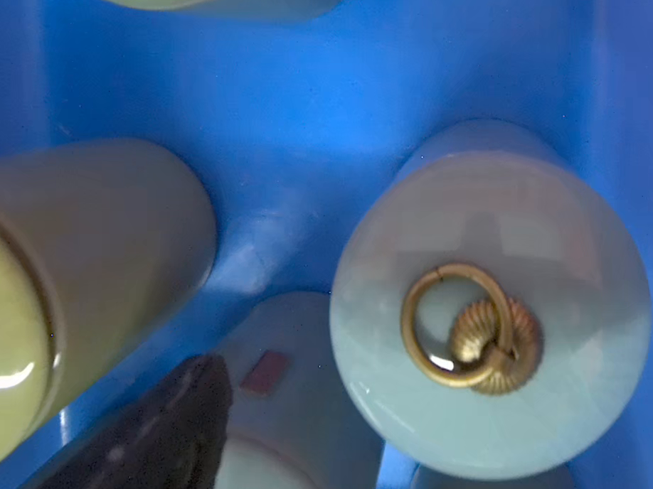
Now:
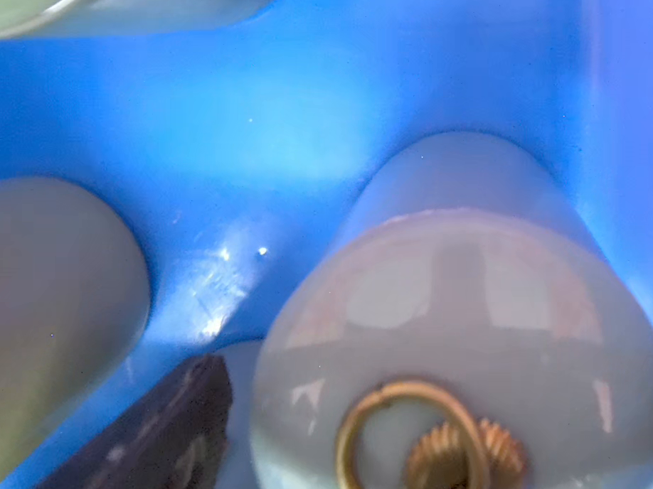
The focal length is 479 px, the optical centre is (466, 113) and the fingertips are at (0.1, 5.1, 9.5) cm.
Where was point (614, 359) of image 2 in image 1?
[606, 262]
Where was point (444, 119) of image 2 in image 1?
[472, 109]
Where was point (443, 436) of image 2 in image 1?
[480, 308]
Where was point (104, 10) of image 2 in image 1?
out of view
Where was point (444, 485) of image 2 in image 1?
[480, 342]
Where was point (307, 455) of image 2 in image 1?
[379, 323]
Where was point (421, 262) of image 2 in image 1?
[466, 187]
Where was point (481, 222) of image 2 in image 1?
[514, 161]
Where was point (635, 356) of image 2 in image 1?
[622, 261]
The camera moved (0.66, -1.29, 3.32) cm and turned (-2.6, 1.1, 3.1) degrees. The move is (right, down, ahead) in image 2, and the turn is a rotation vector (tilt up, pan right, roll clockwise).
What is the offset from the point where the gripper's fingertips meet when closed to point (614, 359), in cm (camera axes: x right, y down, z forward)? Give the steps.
In image 1: (606, 262)
Lens distortion: small
Corrected for the turn = (606, 262) rotated by (2.6, -1.1, -3.1) degrees = (602, 230)
Shift in y = 230 - 359 = -129 px
Pixels from centre = 230 - 113 = 117 px
Depth = (focal length × move down - pixels from centre × move ahead) / shift = (479 × (-1.29) - 117 × 3.32) / (-129) = (-617.91 - 388.44) / (-129) = -1006.35 / (-129) = 7.8 cm
Right of the camera ≈ 2.4 cm
Down from the camera ≈ 3.8 cm
From the fingertips = (right, down, depth) - fingertips = (2.4, 3.8, 7.8) - (0.1, 5.1, 9.5) = (2.3, -1.3, -1.7) cm
Between the fingers? no
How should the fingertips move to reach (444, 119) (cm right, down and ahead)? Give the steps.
In image 1: (472, 109)
Lens distortion: small
Corrected for the turn = (472, 109) rotated by (2.6, -1.1, -3.1) degrees = (462, 87)
Shift in y = 87 - 119 = -32 px
Pixels from centre = 87 - 113 = -26 px
Depth = (focal length × move down - pixels from centre × move ahead) / shift = (479 × (-1.29) - (-26) × 3.32) / (-32) = (-617.91 - (-86.32)) / (-32) = -531.59 / (-32) = 16.6 cm
Right of the camera = (x - centre x) × depth / focal length = (444 - 466) × 16.6 / 479 = -0.8 cm
Down from the camera = (y - centre y) × depth / focal length = (119 - 113) × 16.6 / 479 = 0.2 cm
From the fingertips = (right, down, depth) - fingertips = (-0.8, 0.2, 16.6) - (0.1, 5.1, 9.5) = (-0.9, -4.9, 7.1) cm
Between the fingers? no
